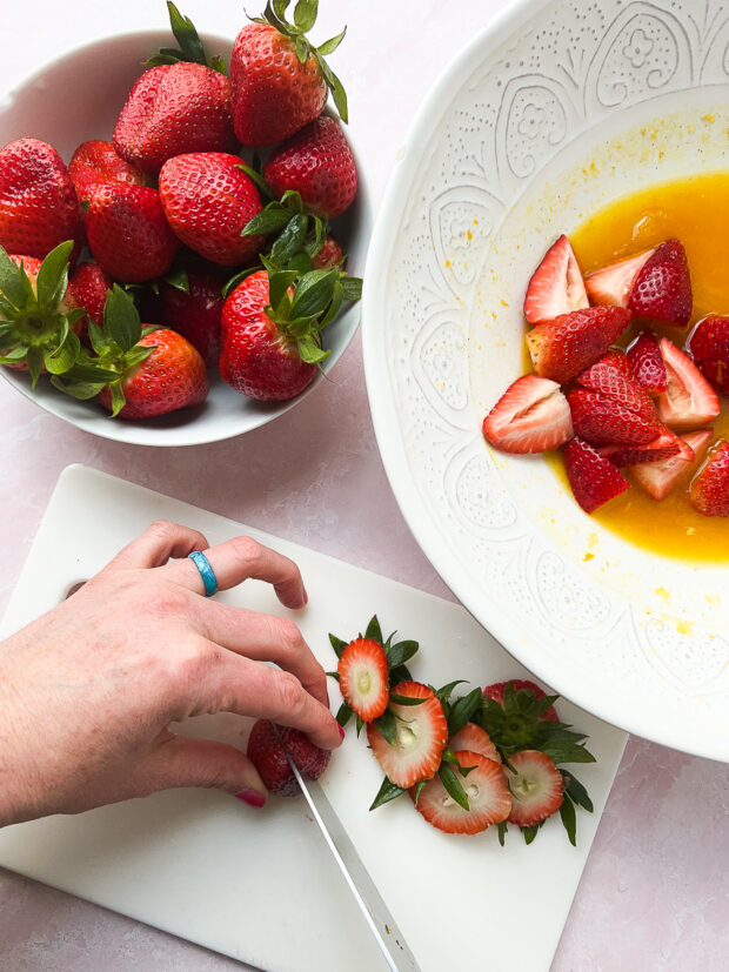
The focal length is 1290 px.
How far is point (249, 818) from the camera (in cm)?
54.1
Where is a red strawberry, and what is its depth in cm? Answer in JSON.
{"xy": [211, 206], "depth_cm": 47.8}
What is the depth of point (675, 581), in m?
0.530
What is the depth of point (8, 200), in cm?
47.7
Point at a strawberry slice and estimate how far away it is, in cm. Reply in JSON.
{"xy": [575, 341], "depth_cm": 50.8}
